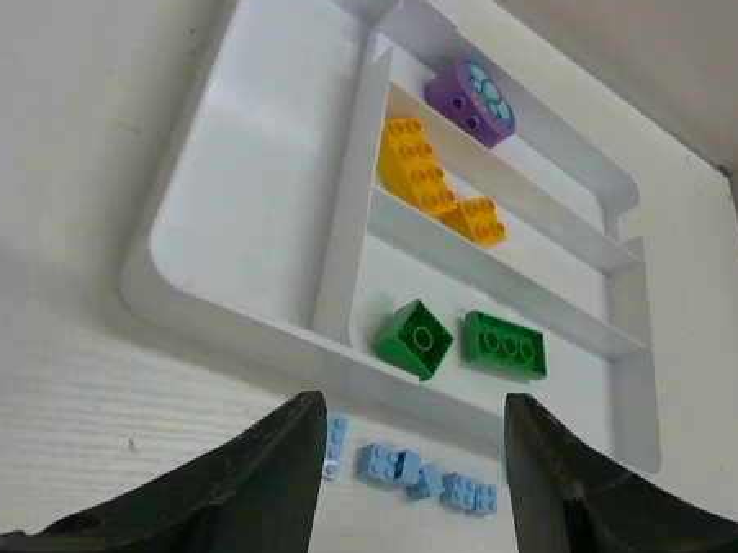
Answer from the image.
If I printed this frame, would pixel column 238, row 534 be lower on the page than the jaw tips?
yes

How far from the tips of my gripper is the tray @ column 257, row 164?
roughly 23.3 centimeters

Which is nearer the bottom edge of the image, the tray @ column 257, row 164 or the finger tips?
the finger tips

